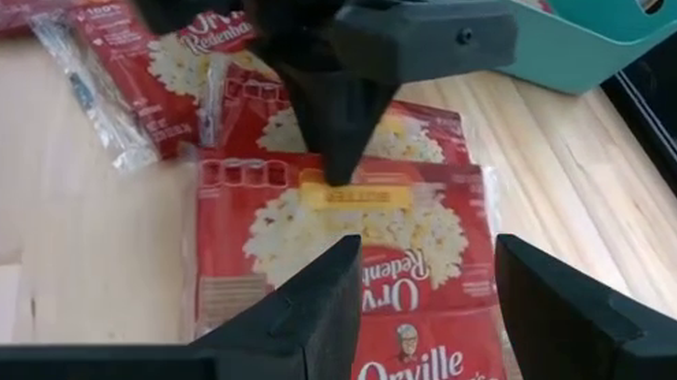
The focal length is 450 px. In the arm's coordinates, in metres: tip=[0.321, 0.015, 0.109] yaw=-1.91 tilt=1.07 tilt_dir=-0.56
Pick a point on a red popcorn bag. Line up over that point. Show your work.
Red popcorn bag: pixel (275, 215)
Where the gripper would land: (313, 372)
Error right in the picture: about -0.032 m
Error up in the picture: about 0.059 m
Picture right, in the arm's axes = (cos(yaw), sin(yaw)) = (cos(-1.91), sin(-1.91)) = (-0.333, -0.943)
Picture up, in the arm's axes = (-sin(yaw), cos(yaw)) = (0.943, -0.333)
Move = error right * picture right + error up * picture up = -0.032 * (-0.333, -0.943) + 0.059 * (0.943, -0.333) = (0.066, 0.011) m
Goal = tip + move = (0.321, 0.015) + (0.066, 0.011) = (0.387, 0.026) m
Length of the move = sqrt(0.066^2 + 0.011^2) = 0.067 m
Lined up before the move (within 0.02 m)? 0.067 >= 0.02, so no
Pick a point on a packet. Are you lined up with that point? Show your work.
Packet: pixel (417, 133)
Where the gripper would land: (313, 372)
Error right in the picture: about 0.048 m
Error up in the picture: about 0.147 m
Picture right, in the arm's axes = (cos(yaw), sin(yaw)) = (cos(-1.91), sin(-1.91)) = (-0.333, -0.943)
Picture up, in the arm's axes = (-sin(yaw), cos(yaw)) = (0.943, -0.333)
Move = error right * picture right + error up * picture up = 0.048 * (-0.333, -0.943) + 0.147 * (0.943, -0.333) = (0.123, -0.094) m
Goal = tip + move = (0.321, 0.015) + (0.123, -0.094) = (0.444, -0.079) m
Length of the move = sqrt(0.123^2 + (-0.094)^2) = 0.155 m
Lined up (within 0.02 m)? 0.155 >= 0.02, so no
